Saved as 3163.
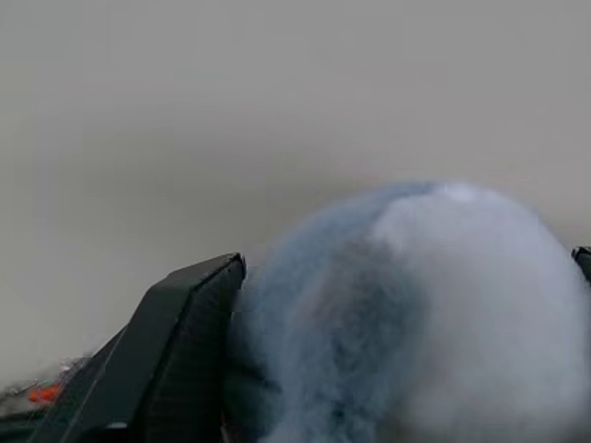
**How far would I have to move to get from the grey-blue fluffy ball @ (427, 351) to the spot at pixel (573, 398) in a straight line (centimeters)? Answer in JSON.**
{"result_cm": 2.4}

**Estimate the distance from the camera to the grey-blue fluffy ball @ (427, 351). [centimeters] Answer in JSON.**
{"result_cm": 7.0}

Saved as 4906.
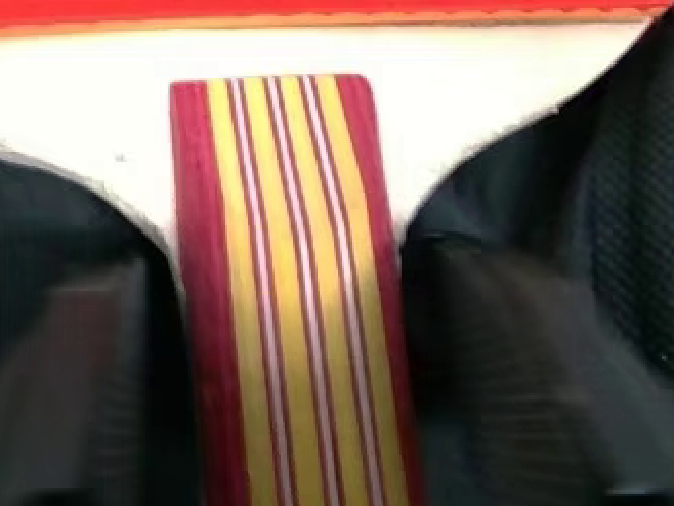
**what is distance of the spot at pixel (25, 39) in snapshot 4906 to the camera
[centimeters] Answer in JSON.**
{"result_cm": 10.1}

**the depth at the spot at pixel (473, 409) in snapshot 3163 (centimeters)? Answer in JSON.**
{"result_cm": 7.0}

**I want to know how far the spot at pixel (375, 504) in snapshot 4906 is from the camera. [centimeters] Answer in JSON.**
{"result_cm": 9.0}

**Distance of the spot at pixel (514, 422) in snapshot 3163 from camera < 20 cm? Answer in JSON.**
{"result": true}

